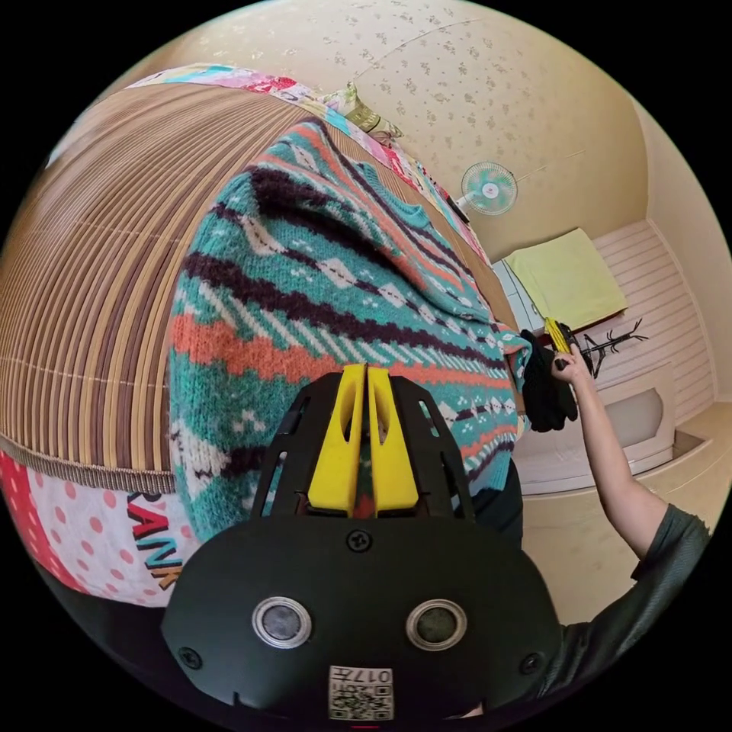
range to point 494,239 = 1.94 m
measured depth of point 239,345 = 0.12 m
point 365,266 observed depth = 0.24 m
